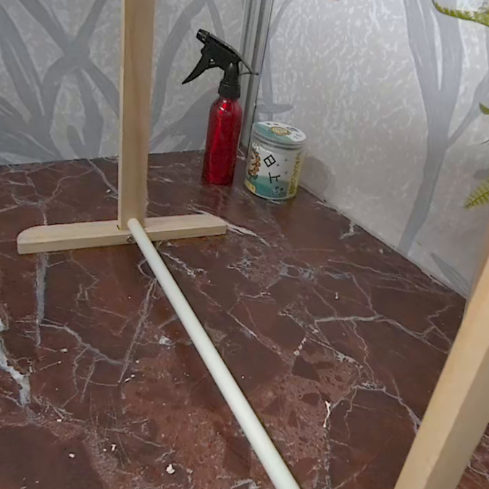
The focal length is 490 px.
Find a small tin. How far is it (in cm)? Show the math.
Location: (277, 140)
Edges: (247, 155), (301, 166)
Span in pixels = sqrt((301 - 247)^2 + (166 - 155)^2) = 55 px
True span: about 7.8 cm
Distance = focal length * true span / span in pixels = 490 * 7.8 / 55 = 69.5 cm
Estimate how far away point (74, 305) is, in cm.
44.2
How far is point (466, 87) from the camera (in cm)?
61.3
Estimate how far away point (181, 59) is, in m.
0.791
